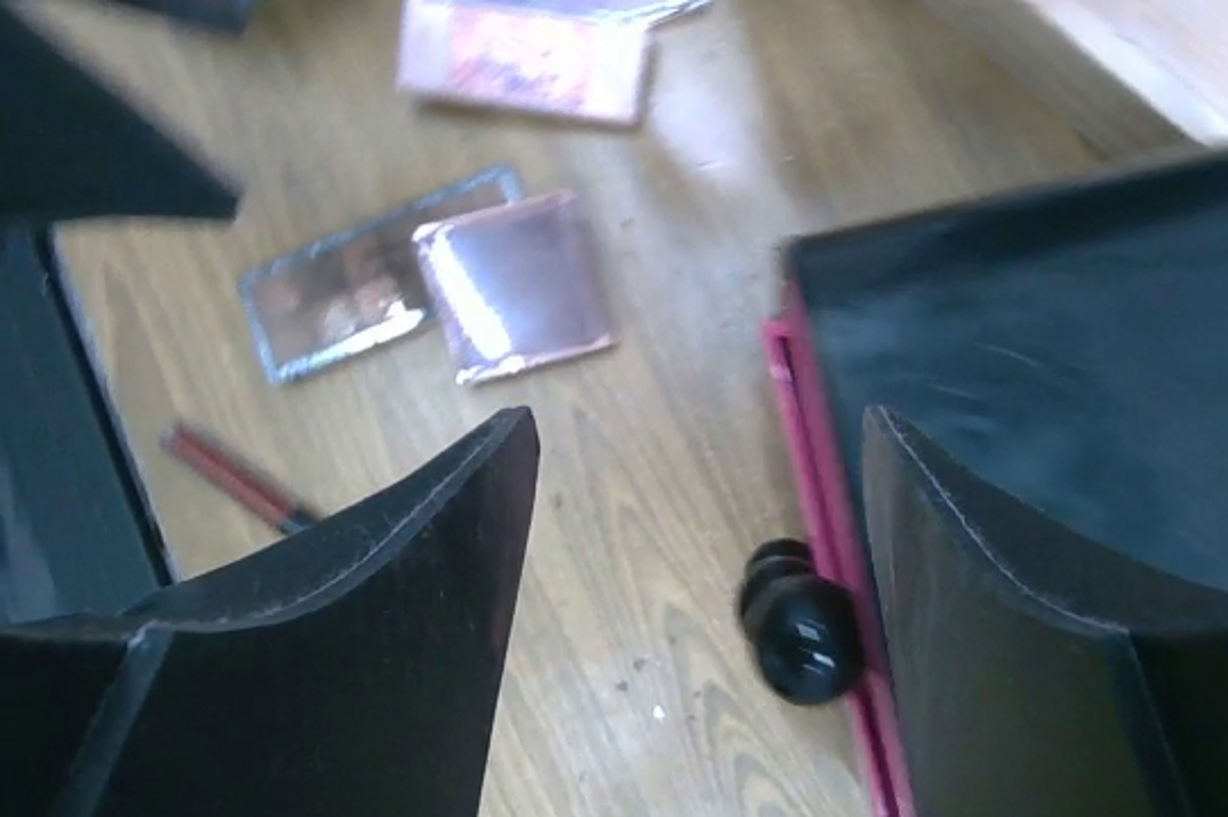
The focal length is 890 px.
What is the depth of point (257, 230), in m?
0.399
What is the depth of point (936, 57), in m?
0.400
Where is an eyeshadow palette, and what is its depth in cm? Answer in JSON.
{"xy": [341, 296], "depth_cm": 38.5}
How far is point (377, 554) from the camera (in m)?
0.087
